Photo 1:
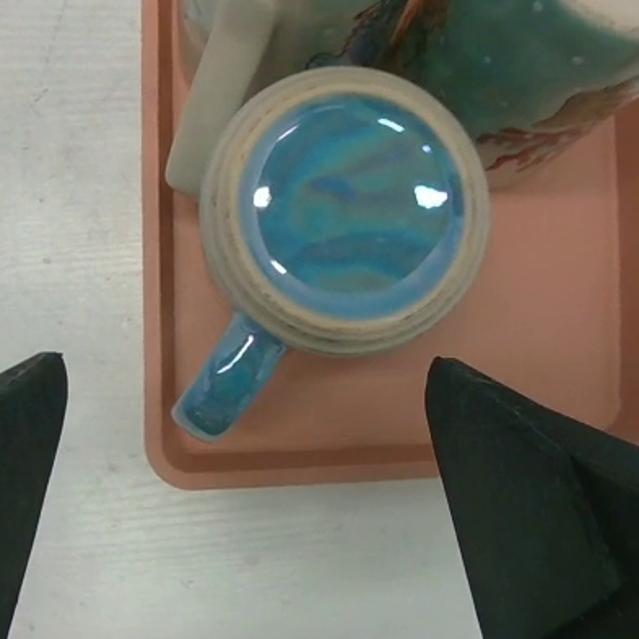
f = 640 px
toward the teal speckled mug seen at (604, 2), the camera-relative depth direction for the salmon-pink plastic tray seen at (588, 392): closer
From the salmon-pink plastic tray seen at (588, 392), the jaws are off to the left as seen in the photo.
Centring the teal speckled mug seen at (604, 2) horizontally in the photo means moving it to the left.
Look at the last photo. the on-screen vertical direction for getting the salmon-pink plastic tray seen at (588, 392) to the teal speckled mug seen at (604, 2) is up
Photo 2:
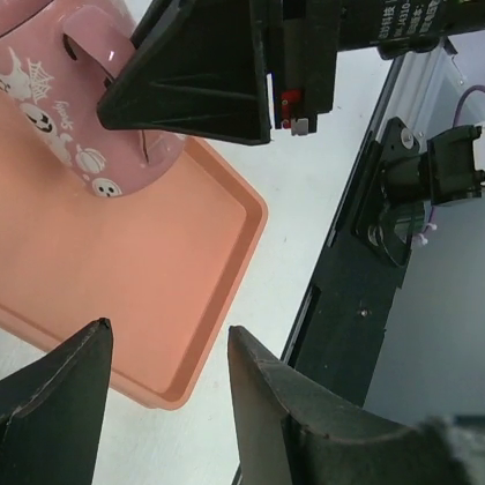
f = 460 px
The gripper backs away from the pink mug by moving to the right.
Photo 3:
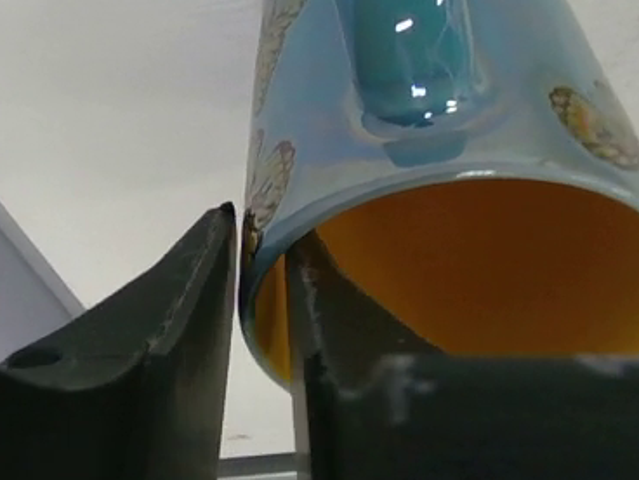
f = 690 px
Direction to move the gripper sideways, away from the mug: left.
